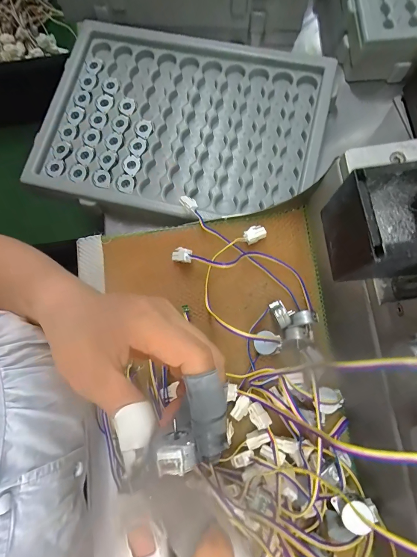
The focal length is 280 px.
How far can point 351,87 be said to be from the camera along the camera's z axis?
1.465 ft

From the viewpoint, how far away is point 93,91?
43.8 cm

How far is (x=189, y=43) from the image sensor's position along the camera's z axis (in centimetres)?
45.5

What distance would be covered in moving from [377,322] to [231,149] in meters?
0.310

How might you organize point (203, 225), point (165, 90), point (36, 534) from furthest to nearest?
point (165, 90), point (203, 225), point (36, 534)

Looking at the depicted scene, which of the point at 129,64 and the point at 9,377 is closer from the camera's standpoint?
the point at 9,377

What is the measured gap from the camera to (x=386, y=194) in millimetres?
185

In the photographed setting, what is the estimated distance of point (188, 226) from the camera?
1.084ft

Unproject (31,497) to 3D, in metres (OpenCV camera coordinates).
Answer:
(-0.115, 0.142, 0.183)

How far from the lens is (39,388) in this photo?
204mm

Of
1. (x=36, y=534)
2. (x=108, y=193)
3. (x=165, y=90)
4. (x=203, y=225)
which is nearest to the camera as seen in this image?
(x=36, y=534)

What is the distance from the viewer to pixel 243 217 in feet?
1.089

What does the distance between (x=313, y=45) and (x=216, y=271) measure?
42.4cm

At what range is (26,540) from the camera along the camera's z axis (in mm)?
173

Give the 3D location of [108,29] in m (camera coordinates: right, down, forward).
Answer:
(-0.165, -0.411, 0.466)

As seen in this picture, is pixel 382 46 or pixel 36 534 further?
pixel 382 46

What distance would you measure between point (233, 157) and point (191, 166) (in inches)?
2.41

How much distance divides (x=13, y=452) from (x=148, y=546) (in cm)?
12.6

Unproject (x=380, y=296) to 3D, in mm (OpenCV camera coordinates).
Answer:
(122, 13, 199)

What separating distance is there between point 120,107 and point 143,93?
43 millimetres

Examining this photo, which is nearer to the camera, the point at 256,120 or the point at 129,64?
the point at 256,120

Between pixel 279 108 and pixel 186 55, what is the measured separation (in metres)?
0.180

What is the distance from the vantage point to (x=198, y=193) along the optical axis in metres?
0.403
